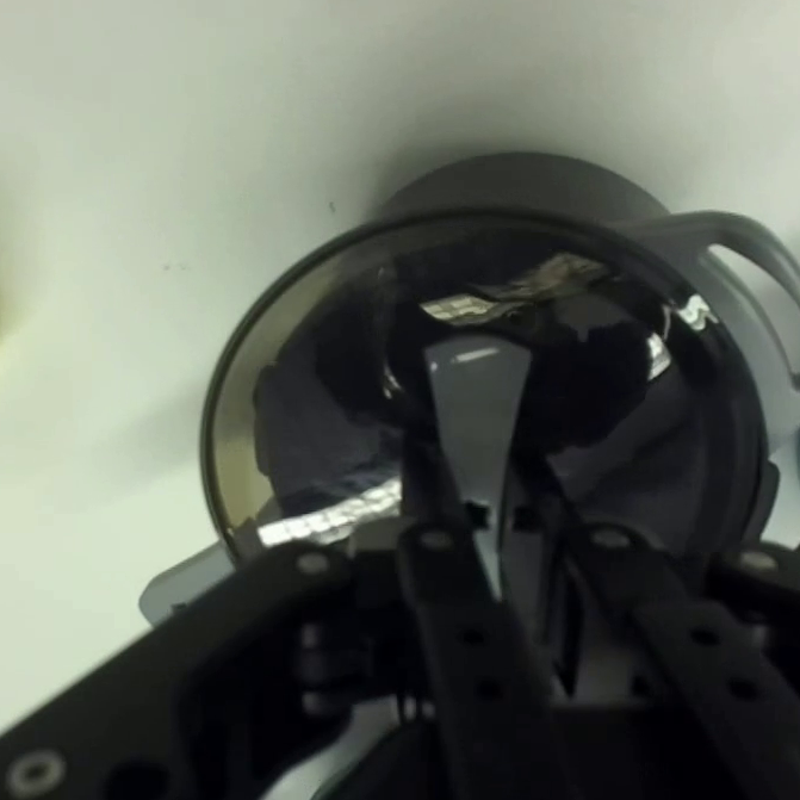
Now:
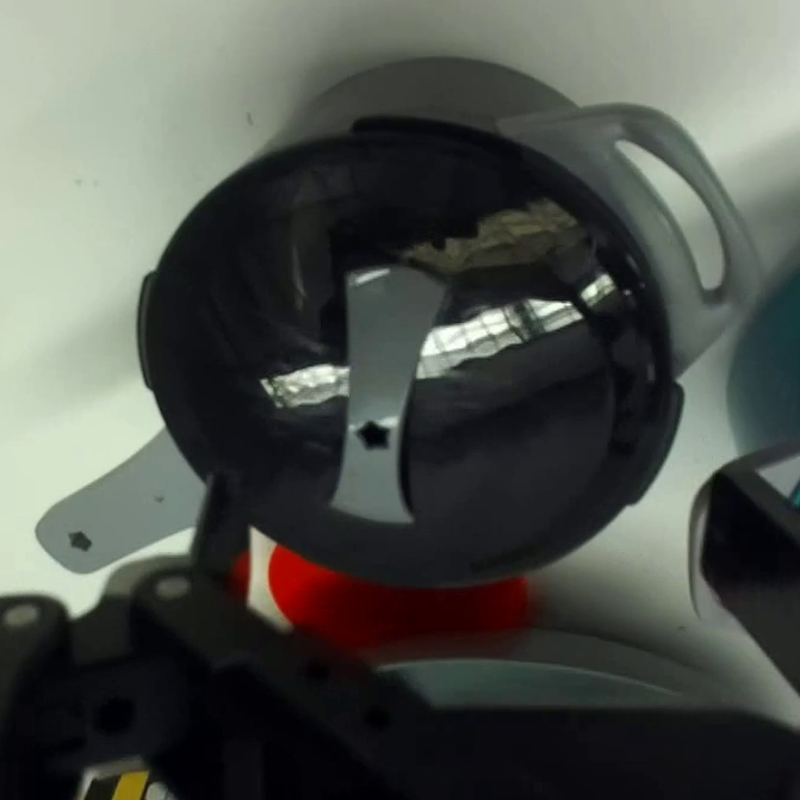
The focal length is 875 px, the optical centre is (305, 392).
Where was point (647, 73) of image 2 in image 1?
[712, 159]
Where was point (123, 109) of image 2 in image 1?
[211, 201]
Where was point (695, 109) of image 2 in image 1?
[756, 191]
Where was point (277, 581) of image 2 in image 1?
hidden
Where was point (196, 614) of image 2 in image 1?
on the gripper
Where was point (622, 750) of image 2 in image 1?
on the gripper
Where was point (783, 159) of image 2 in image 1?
out of view
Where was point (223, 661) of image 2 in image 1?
on the gripper
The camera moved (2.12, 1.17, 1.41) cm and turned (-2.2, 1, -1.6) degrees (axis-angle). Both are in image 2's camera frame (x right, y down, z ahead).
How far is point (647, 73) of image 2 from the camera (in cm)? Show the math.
Match in image 1: (712, 159)
Lens distortion: small
Without the rotation = (712, 159) rotated by (2.2, -1, 1.6) degrees = (705, 136)
Shift in y = 136 - 73 = 63 px
Pixels from centre = 136 - 392 = -256 px
Depth = (focal length * move down - pixels from centre * move ahead) / shift = (875 * 1.17 - (-256) * 1.41) / 63 = (1023.75 - (-360.96)) / 63 = 1384.71 / 63 = 22.0 cm
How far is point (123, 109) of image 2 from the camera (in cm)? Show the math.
Match in image 1: (211, 201)
Lens distortion: small
Without the rotation = (211, 201) rotated by (2.2, -1, 1.6) degrees = (200, 162)
Shift in x = 200 - 123 = 77 px
Pixels from centre = 200 - 305 = -105 px
Depth = (focal length * move right - pixels from centre * move ahead) / shift = (875 * 2.12 - (-105) * 1.41) / 77 = (1855 - (-148.05)) / 77 = 2003.05 / 77 = 26.0 cm
